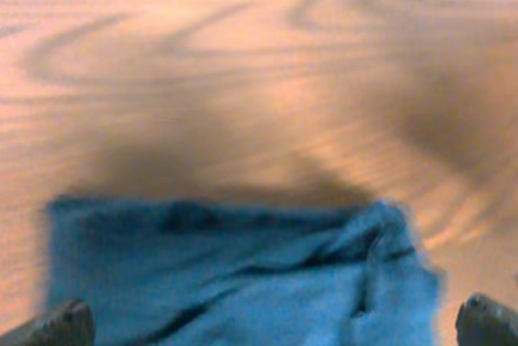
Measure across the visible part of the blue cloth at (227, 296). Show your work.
Real size ≈ 26.0 cm
Edge pixels: (48, 295), (437, 299)
Apparent size = √((437 − 48)² + (299 − 295)²) = 389 px
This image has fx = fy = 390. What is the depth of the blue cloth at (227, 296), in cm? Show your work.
Distance from the camera = focal length × real size / apparent size = 390 × 26.0 / 389 = 26.1 cm
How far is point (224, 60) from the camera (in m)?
0.356
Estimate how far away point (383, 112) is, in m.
0.383
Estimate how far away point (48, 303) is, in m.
0.243
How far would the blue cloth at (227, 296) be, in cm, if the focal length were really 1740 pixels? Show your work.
Distance from the camera = focal length × real size / apparent size = 1740 × 26.0 / 389 = 116.3 cm
